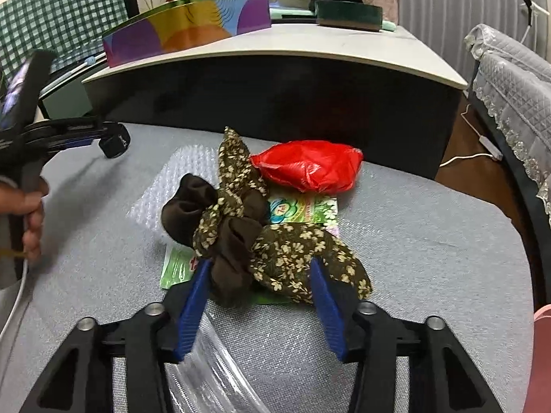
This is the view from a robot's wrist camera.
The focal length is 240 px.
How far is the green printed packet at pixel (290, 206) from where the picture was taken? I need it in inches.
6.7 in
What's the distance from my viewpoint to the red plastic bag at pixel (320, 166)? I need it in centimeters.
16.4 cm
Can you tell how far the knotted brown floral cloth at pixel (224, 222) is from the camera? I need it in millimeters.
121 mm
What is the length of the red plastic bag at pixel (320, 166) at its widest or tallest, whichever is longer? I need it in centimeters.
8.3 cm
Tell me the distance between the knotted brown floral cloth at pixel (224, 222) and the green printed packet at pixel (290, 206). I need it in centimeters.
6.4 cm
